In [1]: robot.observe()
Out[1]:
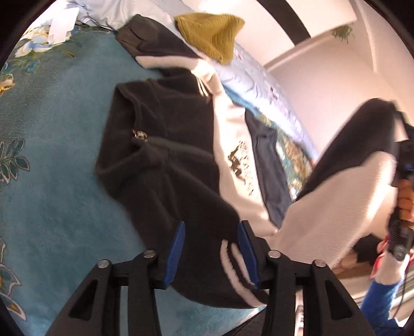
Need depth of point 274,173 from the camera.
The z-distance from the camera to point 274,173 is 42.6 centimeters.
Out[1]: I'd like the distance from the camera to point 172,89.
The distance from the camera to point 172,89 is 25.4 centimeters.
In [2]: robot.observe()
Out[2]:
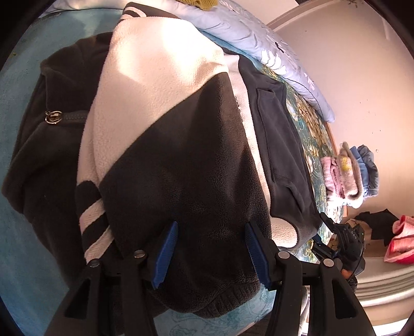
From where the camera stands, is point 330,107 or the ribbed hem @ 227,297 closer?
When point 330,107 and the ribbed hem @ 227,297 are compared by distance to the camera, the closer is the ribbed hem @ 227,297.
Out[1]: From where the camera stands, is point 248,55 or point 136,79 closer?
Looking at point 248,55 and point 136,79, what sits nearer the lens is point 136,79.
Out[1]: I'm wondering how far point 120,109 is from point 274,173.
The segment joining point 274,173 and point 120,109 has a length of 40.0 centimeters.
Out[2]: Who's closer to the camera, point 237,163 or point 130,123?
Between point 237,163 and point 130,123, the lens is nearest to point 130,123.
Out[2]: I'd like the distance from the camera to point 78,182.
Point 78,182 sits 9.2 centimeters from the camera.
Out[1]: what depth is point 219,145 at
Point 219,145 is at a depth of 30.5 centimeters.
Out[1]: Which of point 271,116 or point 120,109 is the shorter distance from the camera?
Of point 271,116 and point 120,109, the camera is closer to point 120,109.
